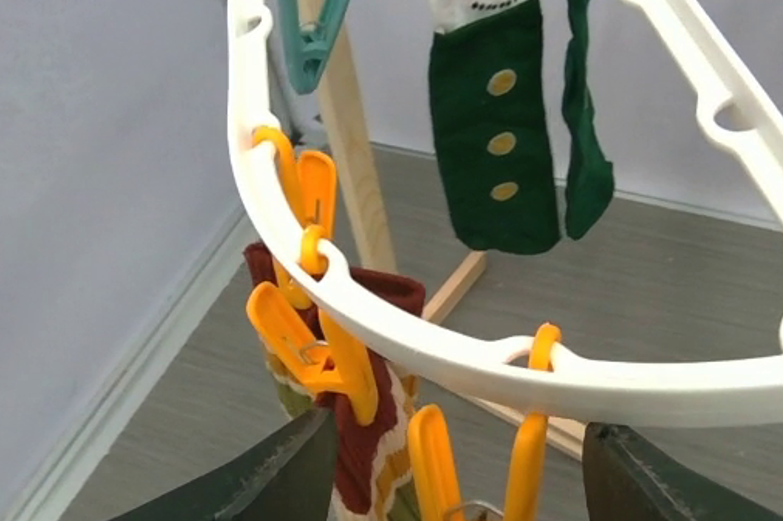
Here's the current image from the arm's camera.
If the items were numbered upward starting from the bottom of the picture, which of the striped sock at (370, 500) or the green snowman sock at (491, 121) gets the larger number? the green snowman sock
From the camera's perspective, is 'to the left of the striped sock at (370, 500)' a wrong description of where the green snowman sock at (491, 121) is? yes
Would the green snowman sock at (491, 121) need a longer hook than the striped sock at (370, 500) to pull it in to the camera? yes
If the arm is centered on the striped sock at (370, 500) and needs to be centered on the green snowman sock at (491, 121), does it move right or left in the camera view? right
